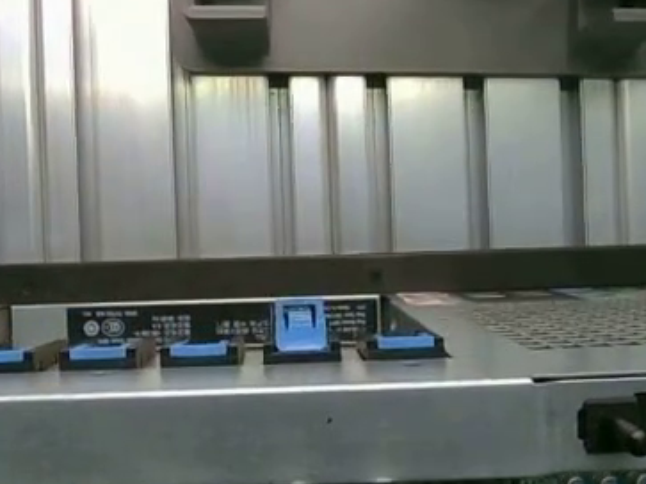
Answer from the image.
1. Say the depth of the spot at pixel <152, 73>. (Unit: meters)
0.279
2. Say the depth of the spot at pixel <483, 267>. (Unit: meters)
0.272
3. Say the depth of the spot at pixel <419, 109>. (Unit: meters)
0.287
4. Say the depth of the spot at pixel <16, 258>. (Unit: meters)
0.274
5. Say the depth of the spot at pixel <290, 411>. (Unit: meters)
0.117
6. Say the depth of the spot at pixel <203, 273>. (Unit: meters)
0.268
